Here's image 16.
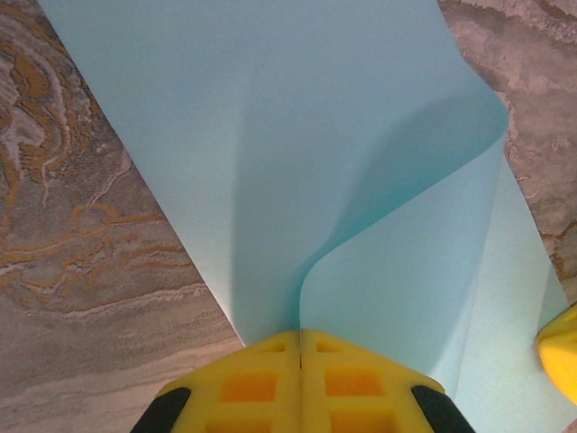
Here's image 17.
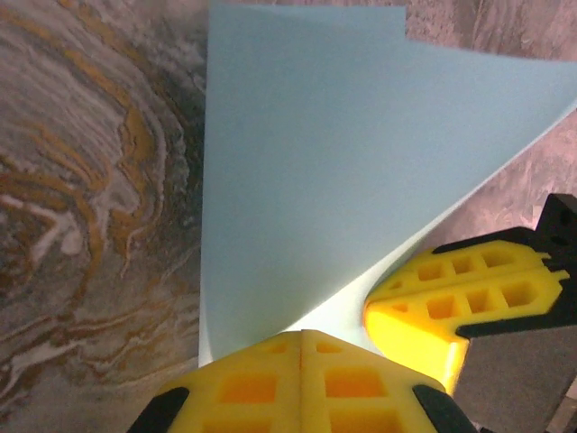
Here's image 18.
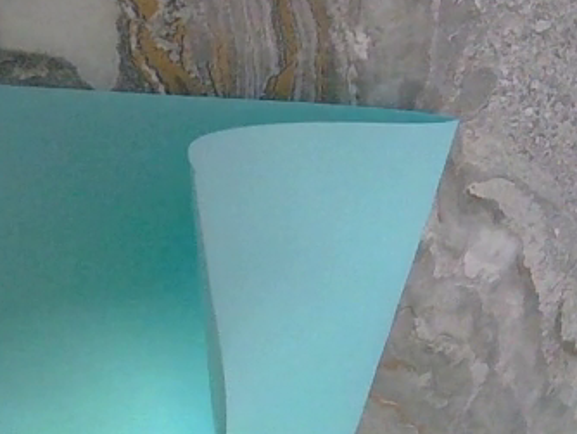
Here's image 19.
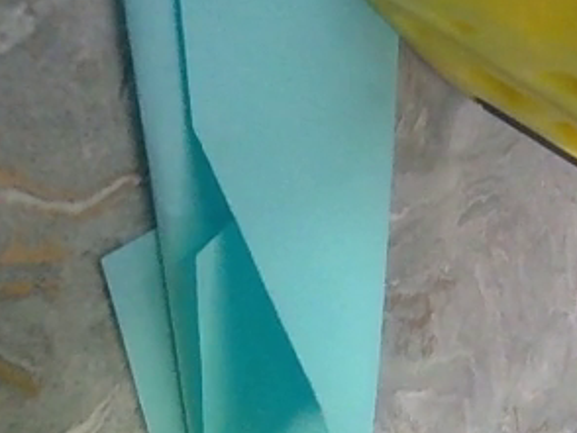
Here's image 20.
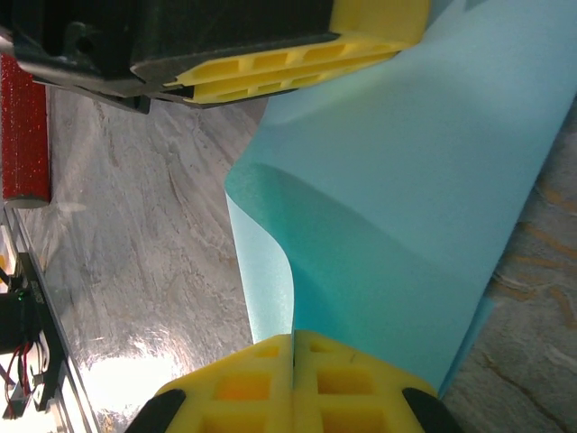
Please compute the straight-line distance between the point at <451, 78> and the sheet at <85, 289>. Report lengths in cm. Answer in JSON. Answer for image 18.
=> {"answer_cm": 9}
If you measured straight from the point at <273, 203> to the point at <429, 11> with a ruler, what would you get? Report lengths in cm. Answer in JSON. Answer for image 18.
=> {"answer_cm": 5}
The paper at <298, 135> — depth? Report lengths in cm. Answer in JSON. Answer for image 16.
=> {"answer_cm": 9}
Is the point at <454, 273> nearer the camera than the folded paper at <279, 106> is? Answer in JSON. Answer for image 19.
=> {"answer": false}
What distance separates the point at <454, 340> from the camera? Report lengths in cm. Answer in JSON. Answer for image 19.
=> {"answer_cm": 14}
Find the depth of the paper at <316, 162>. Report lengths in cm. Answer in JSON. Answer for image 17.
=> {"answer_cm": 10}
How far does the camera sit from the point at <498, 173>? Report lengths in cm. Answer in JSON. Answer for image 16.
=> {"answer_cm": 11}
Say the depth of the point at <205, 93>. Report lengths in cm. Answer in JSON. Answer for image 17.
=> {"answer_cm": 8}
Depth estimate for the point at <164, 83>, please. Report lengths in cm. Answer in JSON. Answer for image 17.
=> {"answer_cm": 7}
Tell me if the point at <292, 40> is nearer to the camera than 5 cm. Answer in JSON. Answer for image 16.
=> {"answer": false}
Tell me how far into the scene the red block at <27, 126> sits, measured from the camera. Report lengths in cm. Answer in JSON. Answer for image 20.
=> {"answer_cm": 37}
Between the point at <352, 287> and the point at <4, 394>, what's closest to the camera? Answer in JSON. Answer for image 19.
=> {"answer": "point at <4, 394>"}
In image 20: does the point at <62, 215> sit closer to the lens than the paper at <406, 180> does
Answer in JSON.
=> {"answer": false}
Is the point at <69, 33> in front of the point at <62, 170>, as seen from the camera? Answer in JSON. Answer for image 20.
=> {"answer": true}
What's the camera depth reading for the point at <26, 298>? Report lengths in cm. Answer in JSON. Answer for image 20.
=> {"answer_cm": 36}
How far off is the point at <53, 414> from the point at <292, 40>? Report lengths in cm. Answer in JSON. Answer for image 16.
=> {"answer_cm": 11}
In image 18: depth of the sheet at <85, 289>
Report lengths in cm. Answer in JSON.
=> {"answer_cm": 11}
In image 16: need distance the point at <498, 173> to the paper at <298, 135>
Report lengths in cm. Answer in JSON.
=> {"answer_cm": 7}
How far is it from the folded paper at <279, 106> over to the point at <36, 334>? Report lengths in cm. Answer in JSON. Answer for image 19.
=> {"answer_cm": 3}
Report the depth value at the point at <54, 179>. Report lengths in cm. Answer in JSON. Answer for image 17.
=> {"answer_cm": 6}
